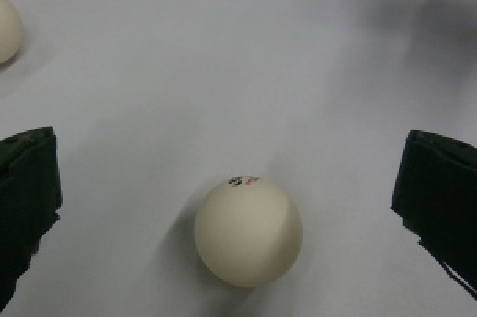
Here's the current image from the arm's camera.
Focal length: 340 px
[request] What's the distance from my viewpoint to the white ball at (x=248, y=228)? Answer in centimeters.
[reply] 11.3 centimeters.
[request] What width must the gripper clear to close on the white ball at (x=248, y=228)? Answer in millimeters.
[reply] 38 millimeters.
